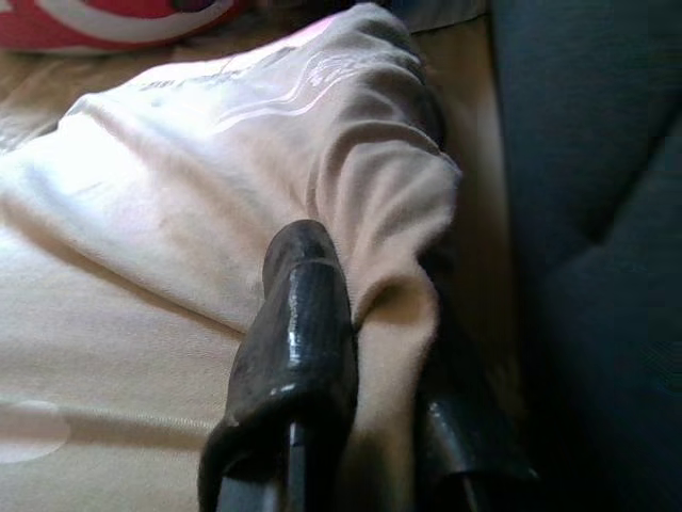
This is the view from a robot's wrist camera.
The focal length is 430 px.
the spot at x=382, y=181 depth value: 98 mm
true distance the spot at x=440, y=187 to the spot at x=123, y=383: 86 mm
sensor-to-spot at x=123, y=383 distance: 100 mm
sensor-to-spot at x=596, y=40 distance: 162 mm
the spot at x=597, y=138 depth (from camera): 163 mm
